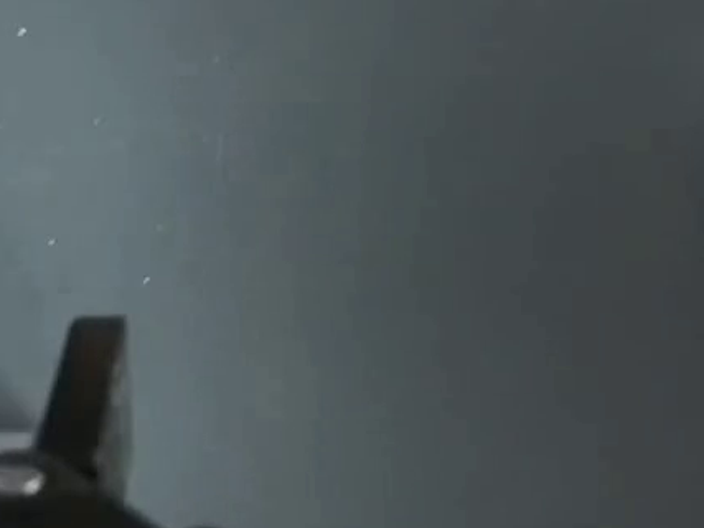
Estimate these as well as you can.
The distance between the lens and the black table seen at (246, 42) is six hundred twenty-four millimetres.
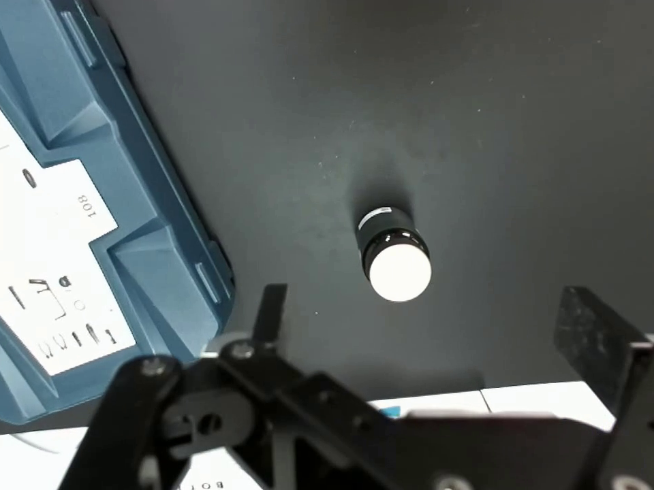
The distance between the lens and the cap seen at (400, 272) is four hundred thirty-four millimetres.
